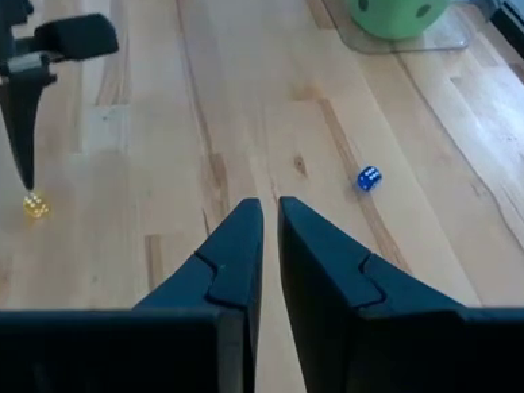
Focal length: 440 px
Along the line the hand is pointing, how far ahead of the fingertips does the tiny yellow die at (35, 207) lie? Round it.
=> around 7 in
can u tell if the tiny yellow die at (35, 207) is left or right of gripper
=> left
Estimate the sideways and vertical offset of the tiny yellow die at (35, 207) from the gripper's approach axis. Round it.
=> left 6 in, down 4 in
